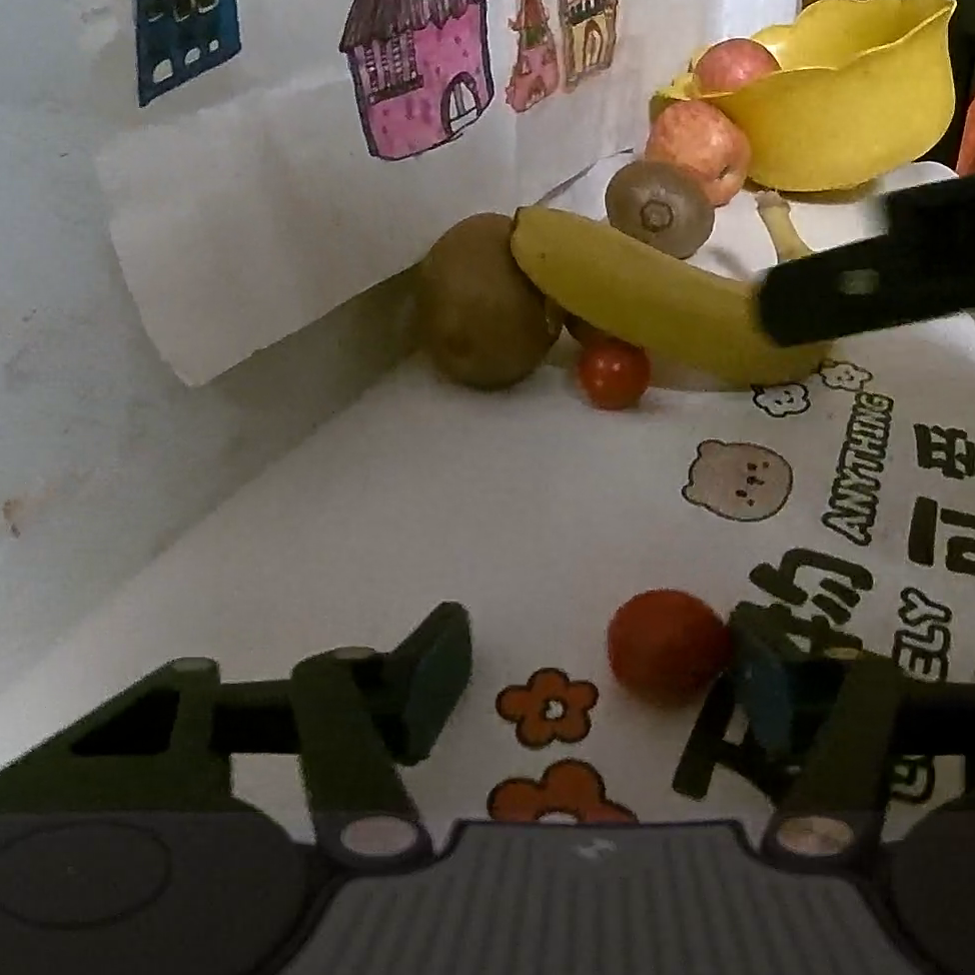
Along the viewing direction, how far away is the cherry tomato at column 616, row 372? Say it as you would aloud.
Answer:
twenty-five centimetres
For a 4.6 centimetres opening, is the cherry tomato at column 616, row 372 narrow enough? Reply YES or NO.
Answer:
YES
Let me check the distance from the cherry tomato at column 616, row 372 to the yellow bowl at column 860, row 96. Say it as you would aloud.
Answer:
twenty-seven centimetres
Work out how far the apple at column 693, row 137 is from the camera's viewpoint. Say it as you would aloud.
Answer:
forty centimetres
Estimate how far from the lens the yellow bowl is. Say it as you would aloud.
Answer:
thirty-eight centimetres
